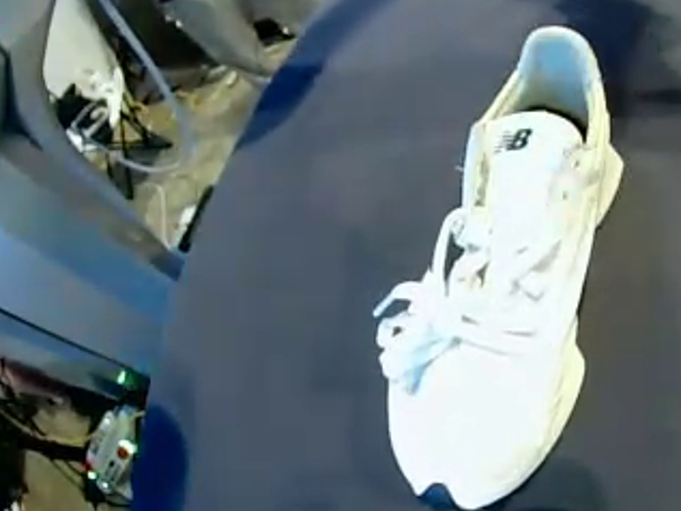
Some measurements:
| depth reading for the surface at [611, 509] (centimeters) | 19.0 |
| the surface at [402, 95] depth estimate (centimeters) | 43.9 |
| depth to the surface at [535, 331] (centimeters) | 20.8 |
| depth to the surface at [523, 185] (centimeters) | 24.2 |
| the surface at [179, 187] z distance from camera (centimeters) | 199.8 |
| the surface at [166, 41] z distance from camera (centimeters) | 245.7 |
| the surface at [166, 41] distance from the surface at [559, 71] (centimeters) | 281.0 |
